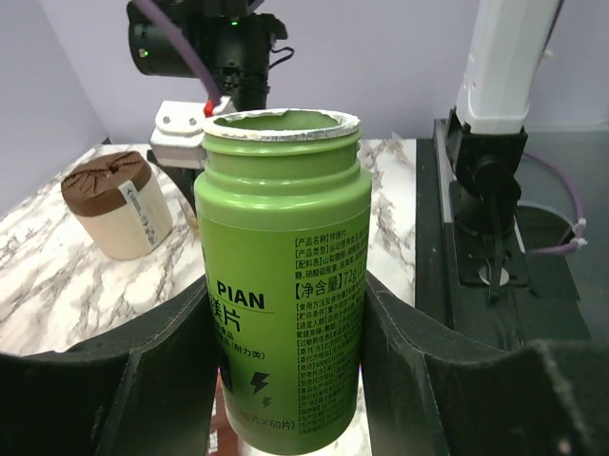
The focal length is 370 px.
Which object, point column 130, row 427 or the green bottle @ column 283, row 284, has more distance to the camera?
the green bottle @ column 283, row 284
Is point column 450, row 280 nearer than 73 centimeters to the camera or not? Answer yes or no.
yes
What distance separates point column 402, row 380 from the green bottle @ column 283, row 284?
3.5 centimeters
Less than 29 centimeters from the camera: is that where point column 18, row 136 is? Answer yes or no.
no
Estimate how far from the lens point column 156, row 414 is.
7.8 centimeters
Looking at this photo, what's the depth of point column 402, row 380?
7.3 centimeters
